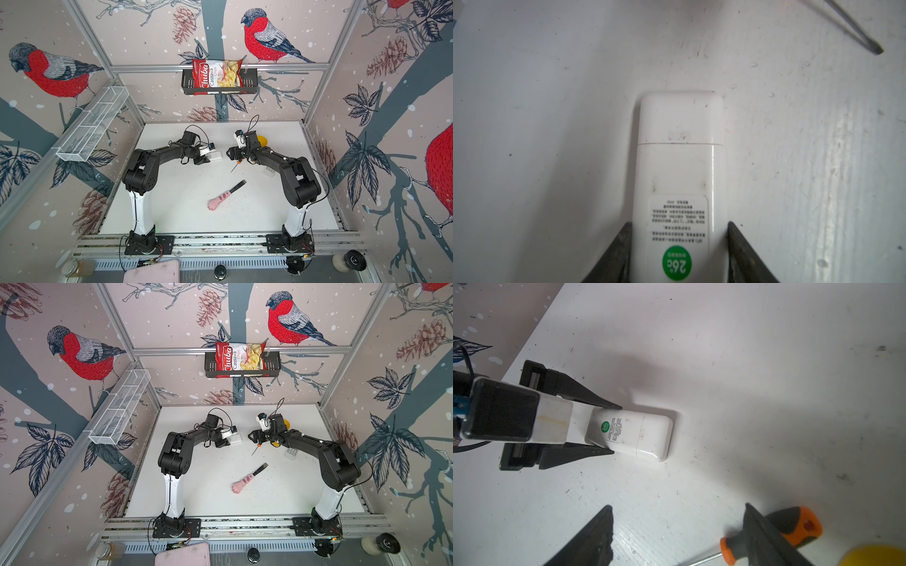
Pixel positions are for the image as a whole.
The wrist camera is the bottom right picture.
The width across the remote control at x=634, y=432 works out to 2 inches.
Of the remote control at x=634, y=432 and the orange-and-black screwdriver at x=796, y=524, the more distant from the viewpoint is the remote control.
